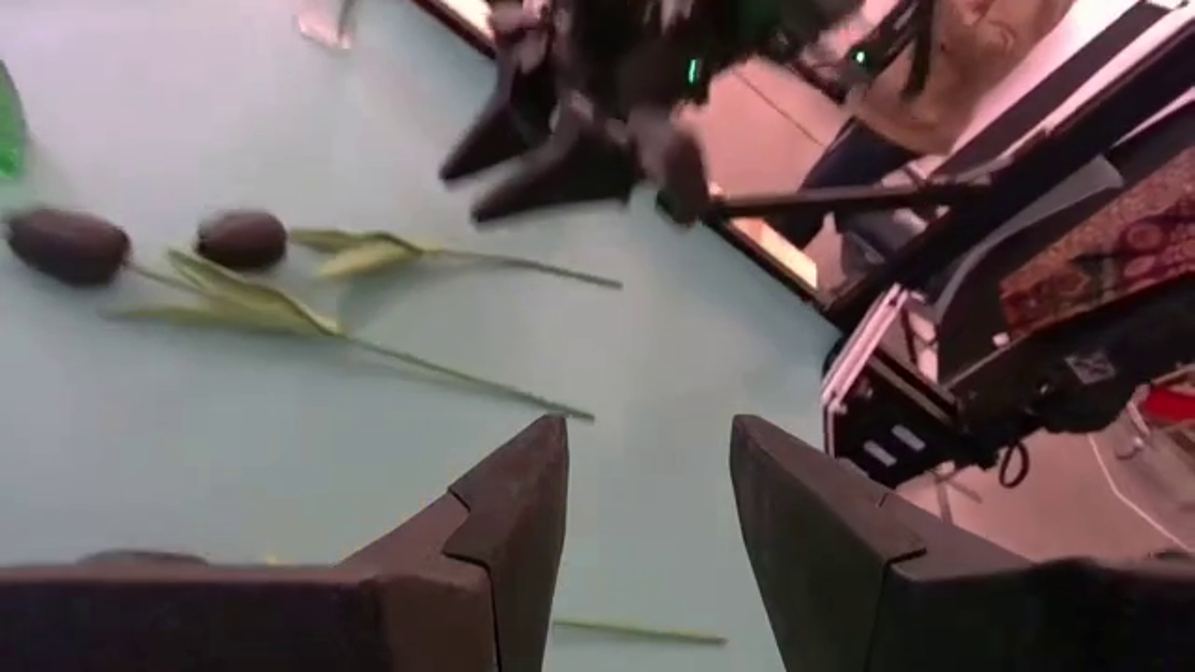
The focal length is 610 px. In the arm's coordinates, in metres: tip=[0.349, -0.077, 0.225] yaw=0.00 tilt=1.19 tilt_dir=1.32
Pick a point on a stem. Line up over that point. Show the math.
Stem: at (505, 391)
Going straight down, the gripper lands: below the picture
Error right in the picture ≈ 0.054 m
Error up in the picture ≈ 0.196 m
Picture right, in the arm's axes = (cos(yaw), sin(yaw)) = (cos(0.00), sin(0.00)) = (1.000, 0.000)
Picture up, in the arm's axes = (-sin(yaw), cos(yaw)) = (0.000, 1.000)
Move = error right × picture right + error up × picture up = 0.054 × (1.000, 0.000) + 0.196 × (0.000, 1.000) = (0.054, 0.196) m
New position = tip + move = (0.349, -0.077) + (0.054, 0.196) = (0.403, 0.119) m
Distance to move = √(0.054² + 0.196²) = 0.203 m
Lined up before moving (within 0.02 m)? 0.203 ≥ 0.02, so no
